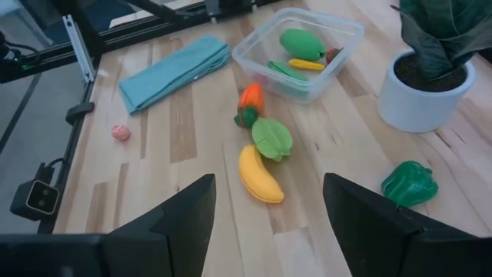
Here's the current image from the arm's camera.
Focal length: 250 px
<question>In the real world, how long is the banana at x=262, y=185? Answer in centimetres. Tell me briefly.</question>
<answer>8.1 cm, roughly.</answer>
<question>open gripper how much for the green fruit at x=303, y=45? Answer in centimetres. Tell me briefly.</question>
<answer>5.1 cm wide.</answer>
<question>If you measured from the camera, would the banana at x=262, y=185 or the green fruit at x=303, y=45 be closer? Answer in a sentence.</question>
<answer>Pretty sure it's the banana.</answer>
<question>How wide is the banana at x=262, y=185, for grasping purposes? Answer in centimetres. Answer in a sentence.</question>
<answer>I'd say 3.4 cm.</answer>
